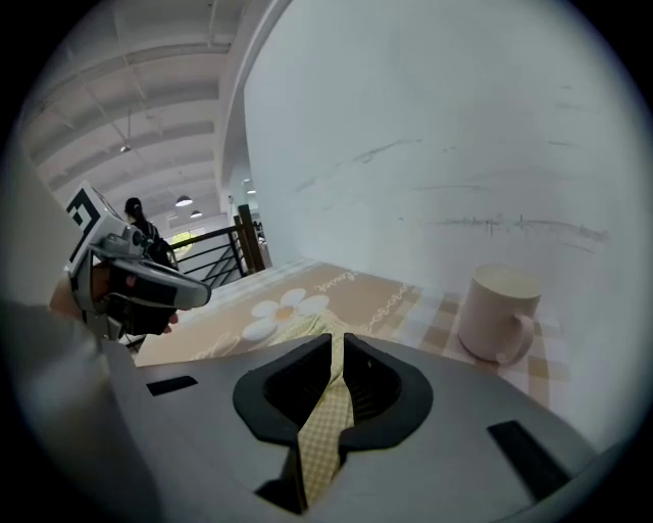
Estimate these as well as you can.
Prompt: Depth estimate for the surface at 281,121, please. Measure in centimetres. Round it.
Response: Roughly 49 centimetres

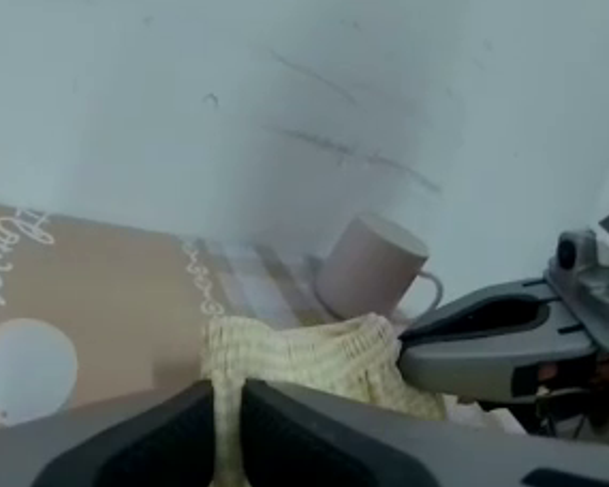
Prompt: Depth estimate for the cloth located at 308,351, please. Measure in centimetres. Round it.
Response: Roughly 16 centimetres

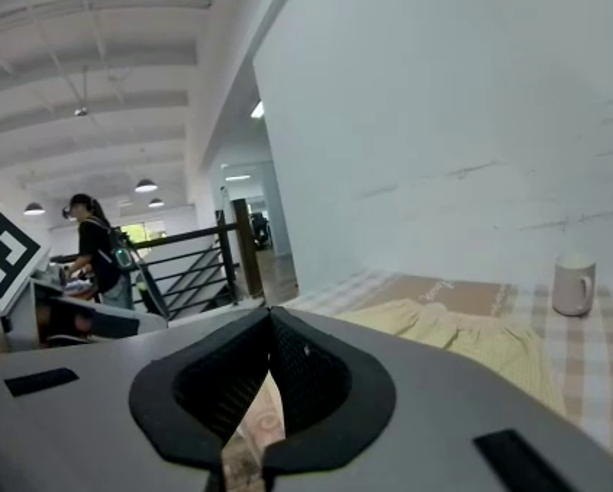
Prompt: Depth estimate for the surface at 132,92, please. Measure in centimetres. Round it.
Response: Roughly 236 centimetres

